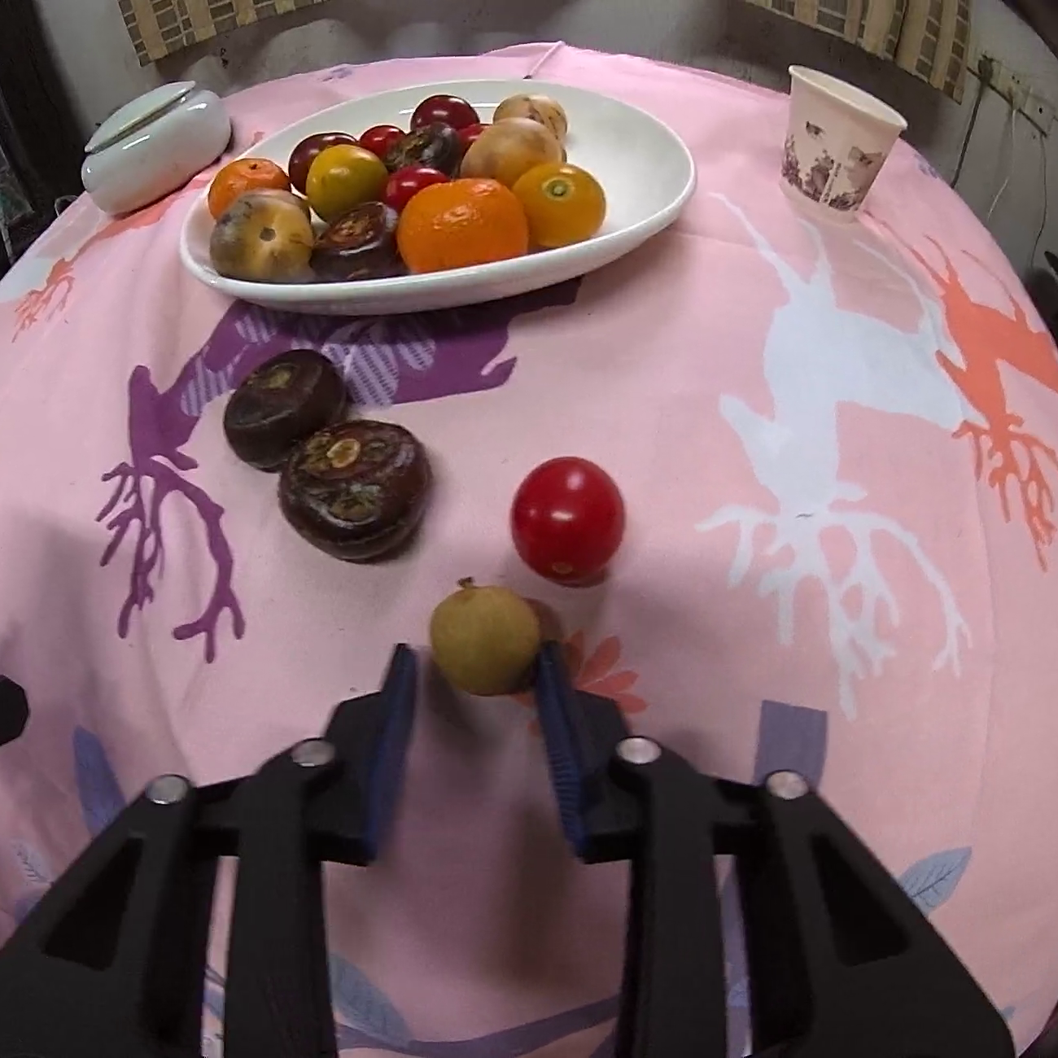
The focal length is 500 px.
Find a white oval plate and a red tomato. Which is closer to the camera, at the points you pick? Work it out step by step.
White oval plate: at (639, 159), depth ~ 20.0 cm
Red tomato: at (566, 512), depth ~ 11.8 cm
Depths: 11.8 < 20.0
Answer: red tomato
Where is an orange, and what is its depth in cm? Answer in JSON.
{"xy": [463, 222], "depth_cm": 14.2}
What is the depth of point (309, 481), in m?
0.128
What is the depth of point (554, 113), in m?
0.201
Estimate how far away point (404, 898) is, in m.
0.103
